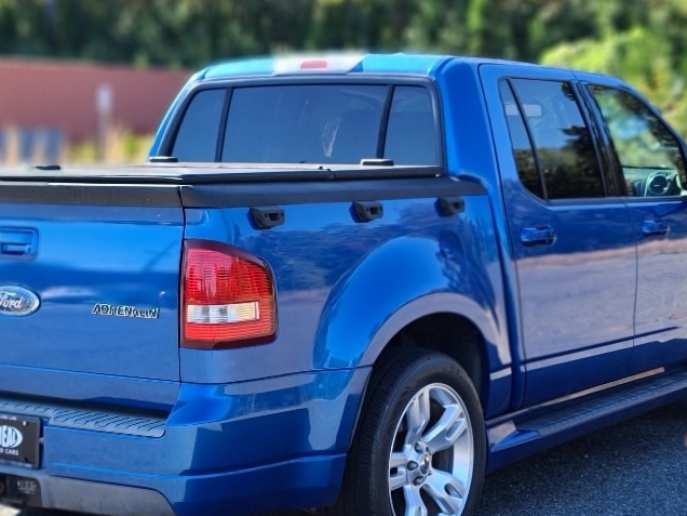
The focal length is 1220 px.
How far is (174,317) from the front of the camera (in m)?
3.83

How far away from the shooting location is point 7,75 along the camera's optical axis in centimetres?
3324

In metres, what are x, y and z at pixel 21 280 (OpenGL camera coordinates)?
(-1.10, -0.08, -4.13)

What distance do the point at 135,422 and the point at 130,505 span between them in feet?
0.90

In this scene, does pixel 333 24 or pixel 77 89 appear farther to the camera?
pixel 333 24

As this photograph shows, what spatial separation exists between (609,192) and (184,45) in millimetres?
44236

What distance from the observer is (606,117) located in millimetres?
6161

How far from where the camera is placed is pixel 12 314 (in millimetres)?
4166

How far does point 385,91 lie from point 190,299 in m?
1.75

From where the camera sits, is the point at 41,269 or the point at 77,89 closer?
the point at 41,269

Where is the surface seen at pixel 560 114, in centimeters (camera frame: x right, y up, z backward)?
(99, 65, -559)

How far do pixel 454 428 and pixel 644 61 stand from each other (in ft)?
61.4

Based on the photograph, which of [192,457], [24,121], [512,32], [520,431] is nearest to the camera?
[192,457]

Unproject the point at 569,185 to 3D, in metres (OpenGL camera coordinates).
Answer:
(1.01, 0.32, -5.48)

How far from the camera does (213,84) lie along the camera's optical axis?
5.79m

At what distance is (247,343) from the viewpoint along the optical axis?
152 inches

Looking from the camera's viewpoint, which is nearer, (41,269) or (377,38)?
(41,269)

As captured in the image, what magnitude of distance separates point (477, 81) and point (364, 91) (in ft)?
1.62

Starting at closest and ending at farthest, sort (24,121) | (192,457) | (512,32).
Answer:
1. (192,457)
2. (24,121)
3. (512,32)

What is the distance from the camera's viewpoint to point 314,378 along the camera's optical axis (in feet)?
13.3

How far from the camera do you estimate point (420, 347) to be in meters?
4.69

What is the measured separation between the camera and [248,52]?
49.4 metres

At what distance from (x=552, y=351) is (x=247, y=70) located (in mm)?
1897
